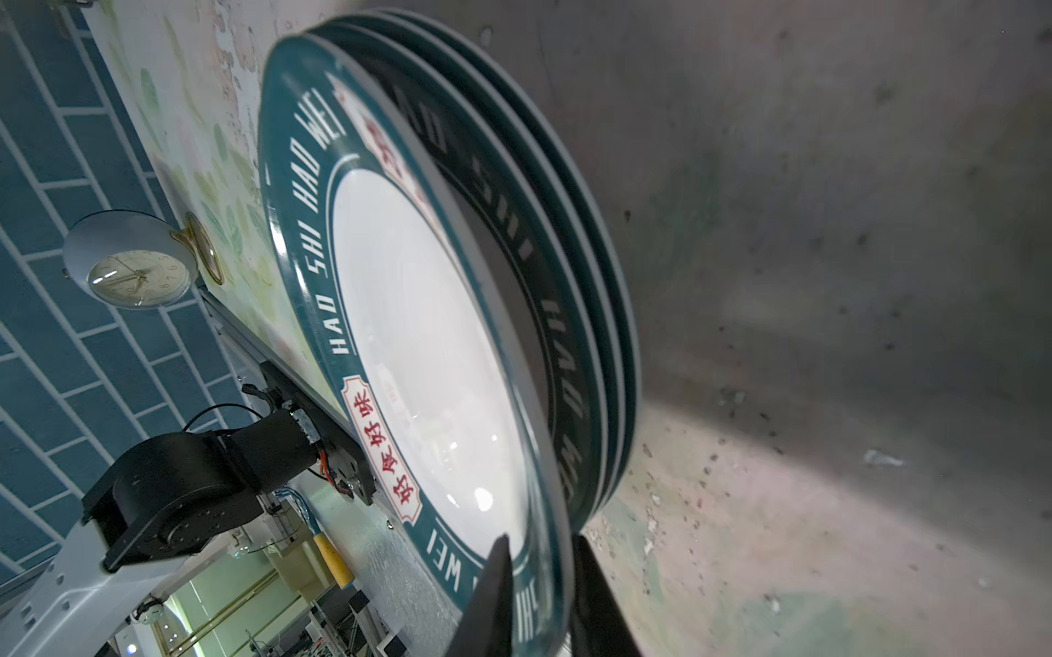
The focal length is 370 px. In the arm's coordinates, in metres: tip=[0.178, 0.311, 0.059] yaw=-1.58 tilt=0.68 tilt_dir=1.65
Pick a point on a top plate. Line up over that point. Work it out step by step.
Top plate: pixel (421, 341)
Spot straight below the gripper: (622, 438)
Offset right in the picture ≈ -0.080 m
Offset up in the picture ≈ 0.015 m
Picture right, in the arm's axes = (cos(yaw), sin(yaw)) = (cos(-1.58), sin(-1.58)) = (-0.009, -1.000)
Picture up, in the arm's axes = (-sin(yaw), cos(yaw)) = (1.000, -0.009)
Move = offset right × picture right + offset up × picture up = -0.080 × (-0.009, -1.000) + 0.015 × (1.000, -0.009) = (0.016, 0.080) m
Goal = tip + move = (0.178, 0.311) + (0.016, 0.080) = (0.194, 0.391) m
Distance to move = √(0.016² + 0.080²) = 0.082 m
Lined up already (within 0.02 m)? 0.082 ≥ 0.02, so no
